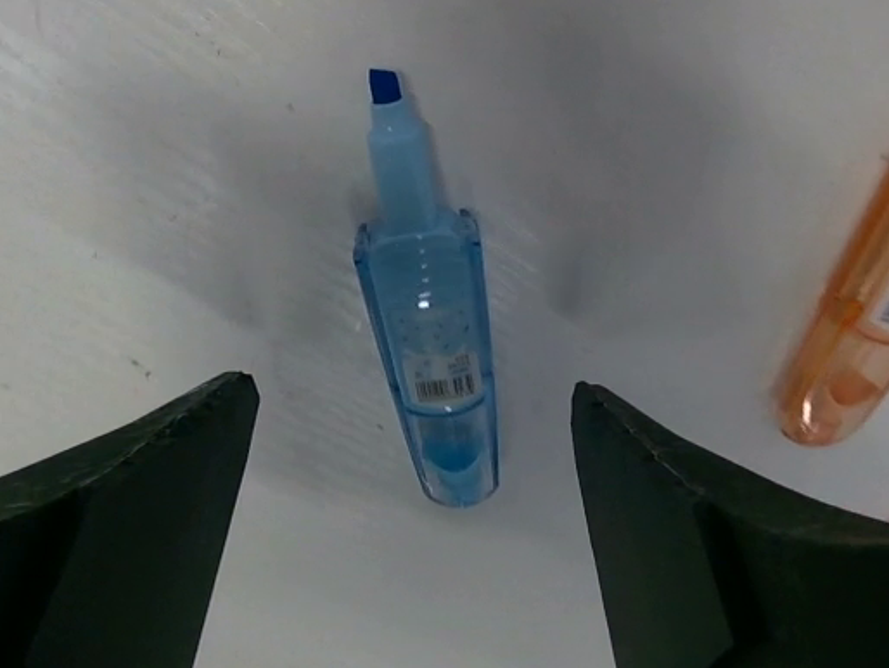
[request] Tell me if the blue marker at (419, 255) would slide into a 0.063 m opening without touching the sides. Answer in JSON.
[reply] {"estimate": true}
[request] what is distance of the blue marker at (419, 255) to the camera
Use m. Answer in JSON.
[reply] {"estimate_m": 0.138}
